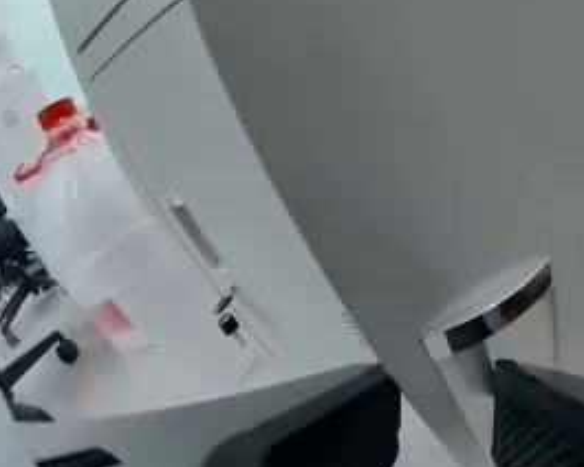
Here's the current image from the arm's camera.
Measure how much further back pixel (153, 322) is relative to pixel (342, 353). Give it in mm. Number only.

126

Tell me if pixel (159, 104) is beyond 100 millimetres from the camera.

yes

Compute the norm of the vector from pixel (150, 269) to pixel (142, 181). Give it in mm. Number only.

168

